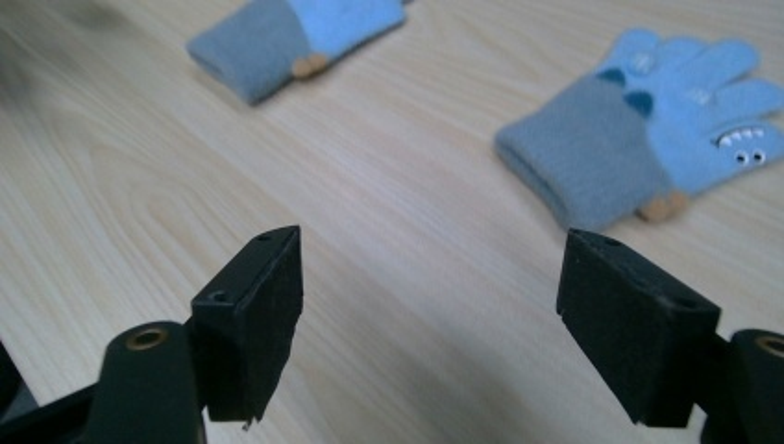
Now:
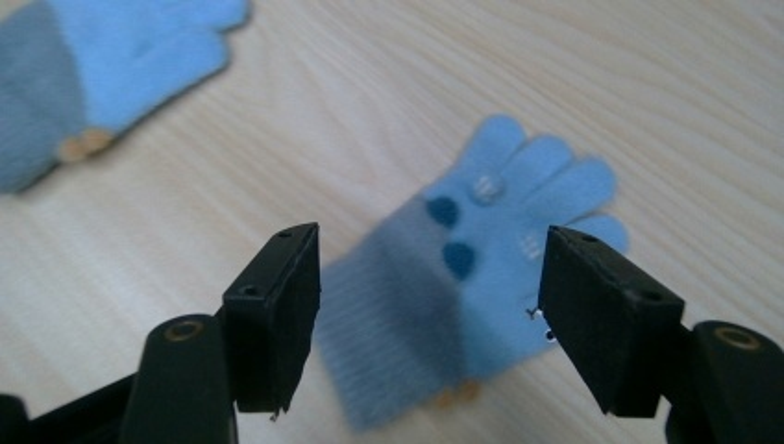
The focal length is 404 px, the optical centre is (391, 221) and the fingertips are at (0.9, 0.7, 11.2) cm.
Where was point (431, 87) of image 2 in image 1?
[569, 21]
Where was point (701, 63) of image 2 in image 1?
out of view
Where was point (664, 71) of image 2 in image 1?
out of view
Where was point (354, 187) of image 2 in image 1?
[523, 84]
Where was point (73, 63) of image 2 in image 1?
[297, 19]
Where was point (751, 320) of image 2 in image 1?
out of view
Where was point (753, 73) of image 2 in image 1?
out of view
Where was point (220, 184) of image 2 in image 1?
[413, 89]
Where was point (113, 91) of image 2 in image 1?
[327, 32]
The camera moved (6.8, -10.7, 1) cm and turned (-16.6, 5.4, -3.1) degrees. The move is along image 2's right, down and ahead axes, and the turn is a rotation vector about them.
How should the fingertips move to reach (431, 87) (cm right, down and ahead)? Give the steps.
In image 1: (569, 21)
Lens distortion: small
With the camera's turn undone = (569, 21) rotated by (16.6, -5.4, 3.1) degrees = (573, -129)
Parallax in y = -129 - 87 = -216 px
Pixels from centre = -129 - 221 = -350 px
Depth = (focal length * move down - pixels from centre * move ahead) / parallax = (404 * (-10.7) - (-350) * 1) / (-216) = (-4322.8 - (-350)) / (-216) = -3972.8 / (-216) = 18.4 cm
Right of the camera = (x - centre x) * depth / focal length = (431 - 391) * 18.4 / 404 = 1.8 cm
Down from the camera = (y - centre y) * depth / focal length = (87 - 221) * 18.4 / 404 = -6.1 cm
From the fingertips = (right, down, depth) - fingertips = (1.8, -6.1, 18.4) - (0.9, 0.7, 11.2) = (0.9, -6.8, 7.2) cm
Between the fingers? no
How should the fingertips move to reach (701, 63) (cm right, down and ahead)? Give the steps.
In image 1: out of view, so can't triangulate
Depth: about 18.5 cm
Right of the camera: about 14.4 cm
Down from the camera: about -7.3 cm
From the fingertips = (right, down, depth) - fingertips = (14.4, -7.3, 18.5) - (0.9, 0.7, 11.2) = (13.5, -8.0, 7.3) cm
Between the fingers? no
